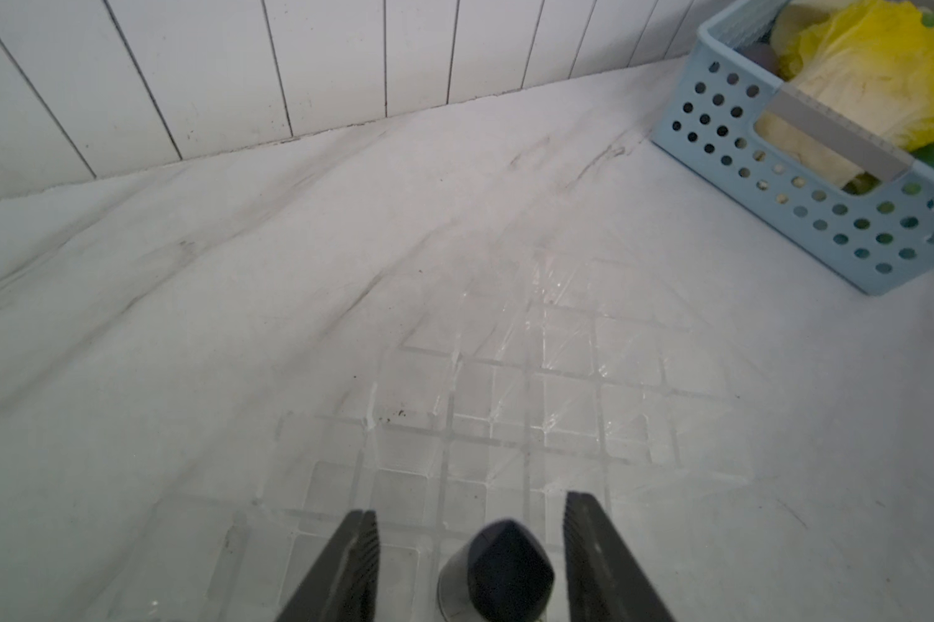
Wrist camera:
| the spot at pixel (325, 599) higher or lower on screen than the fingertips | lower |
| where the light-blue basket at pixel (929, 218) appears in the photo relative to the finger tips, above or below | above |
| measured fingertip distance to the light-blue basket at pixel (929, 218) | 31.8 centimeters |
